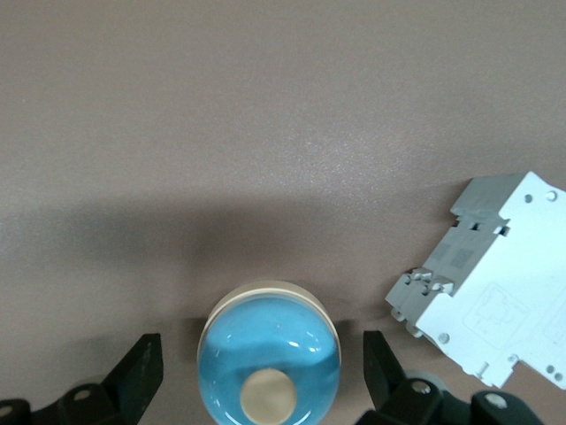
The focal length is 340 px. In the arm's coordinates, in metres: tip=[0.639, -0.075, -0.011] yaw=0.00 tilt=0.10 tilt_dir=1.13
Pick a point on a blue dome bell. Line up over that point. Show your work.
Blue dome bell: pixel (270, 359)
Where the gripper would land: (262, 338)
Gap right in the picture ~ 0.004 m
Gap up in the picture ~ 0.008 m, after correcting for the viewing angle (in raw pixels, the point is below the landing spot)
Picture right, in the arm's axes = (cos(yaw), sin(yaw)) = (cos(0.00), sin(0.00)) = (1.000, 0.000)
Picture up, in the arm's axes = (-sin(yaw), cos(yaw)) = (0.000, 1.000)
Move = gap right * picture right + gap up * picture up = 0.004 * (1.000, 0.000) + 0.008 * (0.000, 1.000) = (0.004, 0.008) m
Target = tip + move = (0.639, -0.075) + (0.004, 0.008) = (0.643, -0.067) m
Distance to move = sqrt(0.004**2 + 0.008**2) = 0.009 m
Already lined up (within 0.02 m)? 0.009 < 0.02, so yes
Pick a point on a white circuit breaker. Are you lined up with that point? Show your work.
White circuit breaker: pixel (495, 283)
Where the gripper would land: (262, 338)
Gap right in the picture ~ 0.088 m
Gap up in the picture ~ 0.034 m
Picture right, in the arm's axes = (cos(yaw), sin(yaw)) = (cos(0.00), sin(0.00)) = (1.000, 0.000)
Picture up, in the arm's axes = (-sin(yaw), cos(yaw)) = (0.000, 1.000)
Move = gap right * picture right + gap up * picture up = 0.088 * (1.000, 0.000) + 0.034 * (0.000, 1.000) = (0.088, 0.034) m
Target = tip + move = (0.639, -0.075) + (0.088, 0.034) = (0.727, -0.041) m
Distance to move = sqrt(0.088**2 + 0.034**2) = 0.094 m
Lined up (within 0.02 m)? 0.094 >= 0.02, so no
